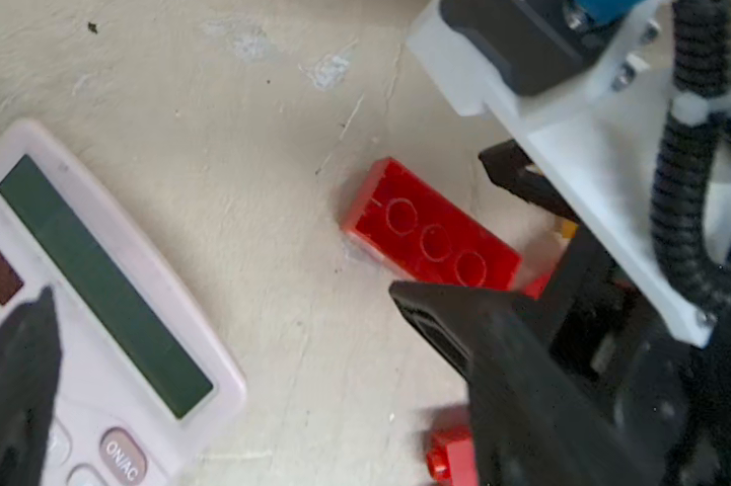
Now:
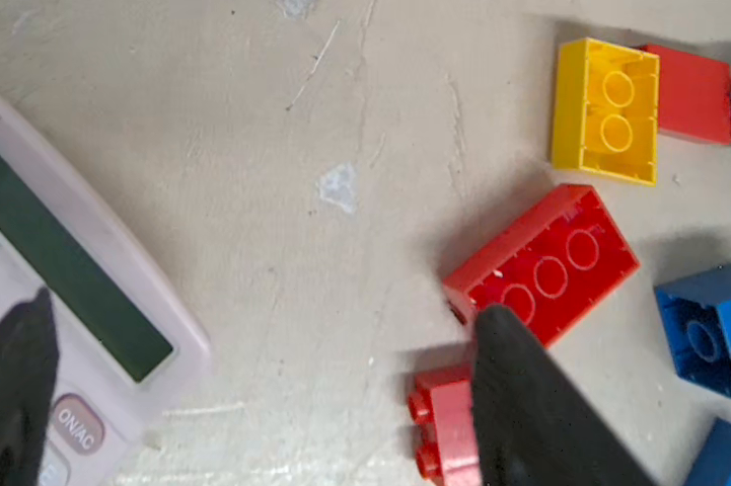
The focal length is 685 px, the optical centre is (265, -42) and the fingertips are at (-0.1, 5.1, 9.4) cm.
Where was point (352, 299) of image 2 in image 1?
[374, 355]
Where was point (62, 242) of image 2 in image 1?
[116, 283]
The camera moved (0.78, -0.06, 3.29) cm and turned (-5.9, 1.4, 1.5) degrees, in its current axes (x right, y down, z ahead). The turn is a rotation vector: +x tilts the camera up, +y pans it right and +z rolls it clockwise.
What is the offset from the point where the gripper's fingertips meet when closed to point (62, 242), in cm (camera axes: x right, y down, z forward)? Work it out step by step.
In image 1: (116, 283)
Lens distortion: small
Without the rotation = (116, 283) rotated by (5.9, -1.4, -1.5) degrees = (112, 206)
Shift in x = 112 − 62 = 50 px
Pixels from centre = 112 − 265 = -153 px
Depth = (focal length × move right − pixels from centre × move ahead) / shift = (685 × 0.78 − (-153) × 3.29) / 50 = (534.3 − (-503.37)) / 50 = 1037.67 / 50 = 20.8 cm
Right of the camera ≈ -6.2 cm
Down from the camera ≈ 8.1 cm
Offset = (right, down, depth) − fingertips = (-6.2, 8.1, 20.8) − (-0.1, 5.1, 9.4) = (-6.1, 3.0, 11.4) cm
Is that point where the fingertips would close? no
